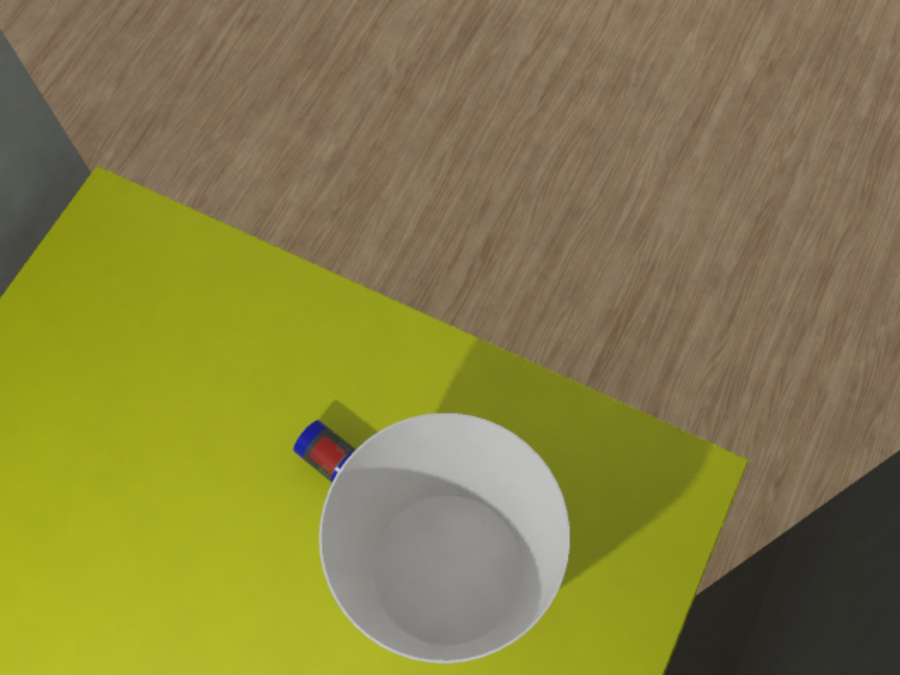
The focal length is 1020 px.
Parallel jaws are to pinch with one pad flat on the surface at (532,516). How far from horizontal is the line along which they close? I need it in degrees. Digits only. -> 11
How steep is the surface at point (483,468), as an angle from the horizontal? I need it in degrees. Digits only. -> 79
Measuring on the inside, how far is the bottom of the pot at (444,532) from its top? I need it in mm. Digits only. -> 186
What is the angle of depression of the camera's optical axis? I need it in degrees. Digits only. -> 67
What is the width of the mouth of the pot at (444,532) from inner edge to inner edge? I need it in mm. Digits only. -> 223
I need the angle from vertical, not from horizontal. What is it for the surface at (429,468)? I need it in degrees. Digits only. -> 11
